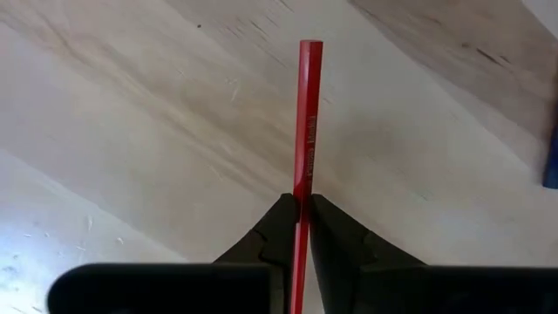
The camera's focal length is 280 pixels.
**Question:** From this vantage point, how far off is the red pencil located at column 304, row 131? Use cm. A rough figure will do.
**Answer:** 9 cm

**Question:** From the camera, how far is the spot at column 141, row 133? Use cm. A rough figure will do.
**Answer:** 12 cm

**Question:** Please report the distance between the lens and the spot at column 204, row 64. Use cm. A rough figure will do.
**Answer:** 12 cm

**Question:** Estimate depth: the spot at column 133, row 178. Use cm. A rough figure will do.
**Answer:** 13 cm

**Question:** How far from the camera would you say the spot at column 528, row 62 is? Use cm. A rough figure will do.
**Answer:** 12 cm

